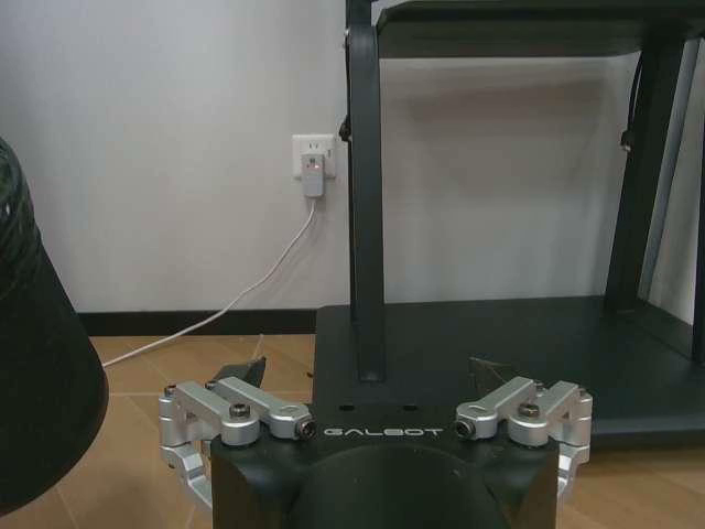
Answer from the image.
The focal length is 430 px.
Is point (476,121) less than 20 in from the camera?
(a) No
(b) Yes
a
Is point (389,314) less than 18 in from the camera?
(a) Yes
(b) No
b
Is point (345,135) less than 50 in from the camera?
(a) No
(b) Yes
b
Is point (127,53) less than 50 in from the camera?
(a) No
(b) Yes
b
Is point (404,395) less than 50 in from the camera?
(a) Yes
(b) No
a
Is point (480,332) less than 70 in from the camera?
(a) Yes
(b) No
a
